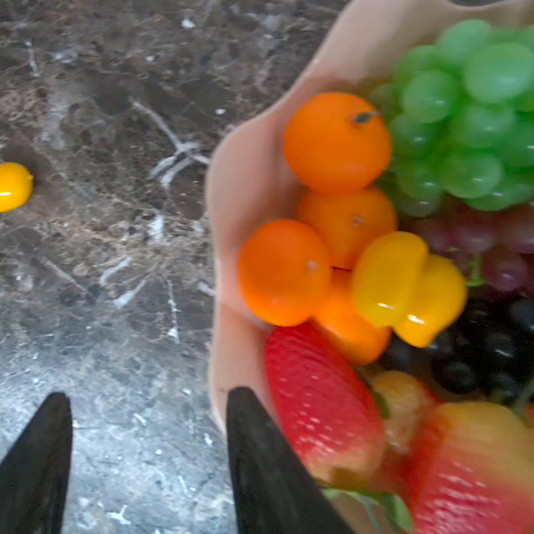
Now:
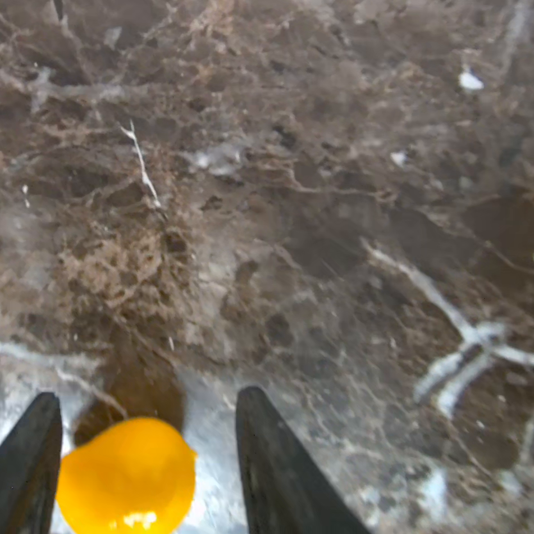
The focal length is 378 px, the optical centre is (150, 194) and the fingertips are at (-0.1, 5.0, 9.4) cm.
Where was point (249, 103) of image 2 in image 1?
[82, 31]
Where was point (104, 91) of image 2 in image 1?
[18, 24]
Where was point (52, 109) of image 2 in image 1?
out of view
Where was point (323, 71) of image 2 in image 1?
[117, 17]
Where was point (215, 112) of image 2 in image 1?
[66, 35]
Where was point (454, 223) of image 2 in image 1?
[175, 90]
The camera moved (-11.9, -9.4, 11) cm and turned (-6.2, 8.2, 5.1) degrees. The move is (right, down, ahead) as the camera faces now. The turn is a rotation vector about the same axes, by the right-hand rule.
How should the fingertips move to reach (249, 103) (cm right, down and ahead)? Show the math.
Same point in image 1: (82, 31)
Lens distortion: small
Without the rotation = (82, 31) rotated by (6.2, -8.2, -5.1) degrees = (1, -18)
Shift in x = 1 - 249 = -248 px
Pixels from centre = 1 - 150 = -149 px
Depth = (focal length * move right - pixels from centre * move ahead) / shift = (378 * (-11.9) - (-149) * 11) / (-248) = (-4498.2 - (-1639)) / (-248) = -2859.2 / (-248) = 11.5 cm
Right of the camera ≈ 3.0 cm
Down from the camera ≈ -2.6 cm
Offset = (right, down, depth) - fingertips = (3.0, -2.6, 11.5) - (-0.1, 5.0, 9.4) = (3.1, -7.6, 2.1) cm
Is that point where the fingertips would close? no
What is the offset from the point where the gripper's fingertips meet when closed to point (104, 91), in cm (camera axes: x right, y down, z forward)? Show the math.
Same point in image 1: (18, 24)
Lens distortion: small
Without the rotation = (18, 24) rotated by (6.2, -8.2, -5.1) degrees = (-75, -25)
Shift in x = -75 - 104 = -179 px
Pixels from centre = -75 - 150 = -225 px
Depth = (focal length * move right - pixels from centre * move ahead) / shift = (378 * (-11.9) - (-225) * 11) / (-179) = (-4498.2 - (-2475)) / (-179) = -2023.2 / (-179) = 11.3 cm
Right of the camera ≈ -1.4 cm
Down from the camera ≈ -2.9 cm
Offset = (right, down, depth) - fingertips = (-1.4, -2.9, 11.3) - (-0.1, 5.0, 9.4) = (-1.3, -7.9, 1.9) cm
Is that point where the fingertips would close? no
